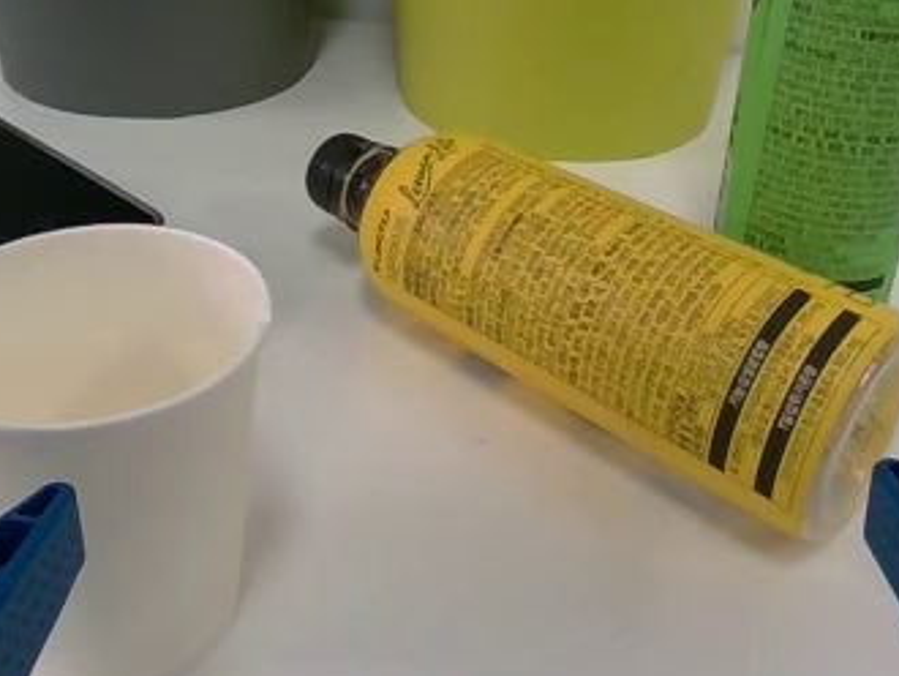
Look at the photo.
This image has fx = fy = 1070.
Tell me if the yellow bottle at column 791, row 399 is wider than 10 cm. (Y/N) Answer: N
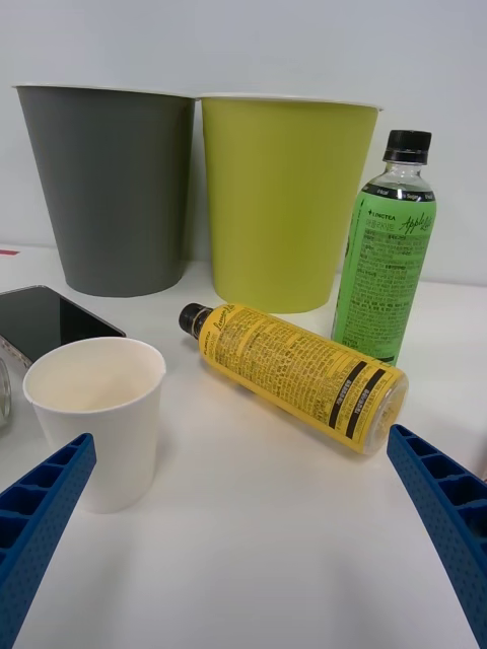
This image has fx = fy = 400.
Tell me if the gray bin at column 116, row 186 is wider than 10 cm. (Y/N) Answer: Y
